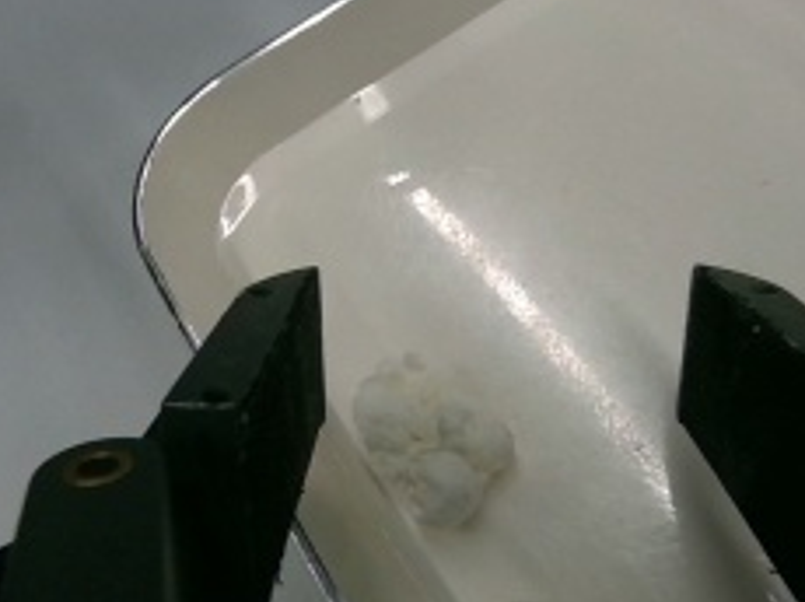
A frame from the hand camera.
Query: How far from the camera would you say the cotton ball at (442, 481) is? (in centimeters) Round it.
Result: Approx. 11 centimeters
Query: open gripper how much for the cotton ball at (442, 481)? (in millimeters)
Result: Approx. 11 millimeters
